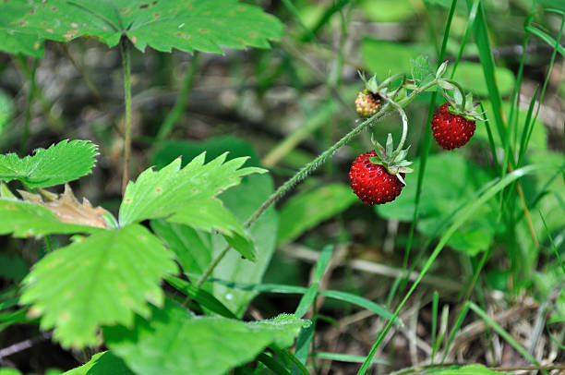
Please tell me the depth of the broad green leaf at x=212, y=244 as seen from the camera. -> It's about 22.8 centimetres away.
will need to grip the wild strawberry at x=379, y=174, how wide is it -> Around 1.2 centimetres, I'd say.
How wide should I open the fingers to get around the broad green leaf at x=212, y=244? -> Looks like 3.4 centimetres.
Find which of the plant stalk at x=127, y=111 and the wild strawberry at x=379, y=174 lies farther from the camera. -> Farther: the plant stalk
